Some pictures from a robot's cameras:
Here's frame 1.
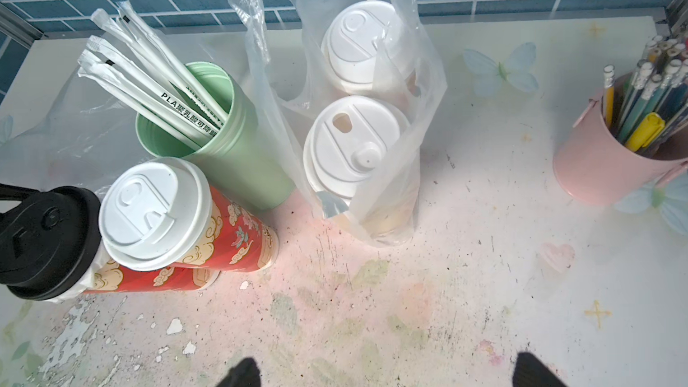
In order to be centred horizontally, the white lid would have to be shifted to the right.
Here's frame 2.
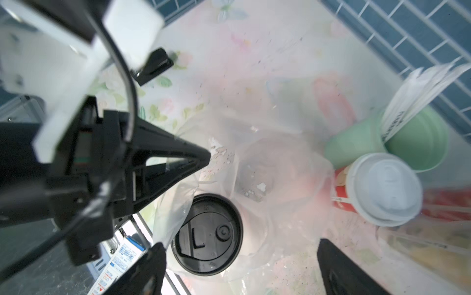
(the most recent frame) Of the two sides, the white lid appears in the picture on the right.
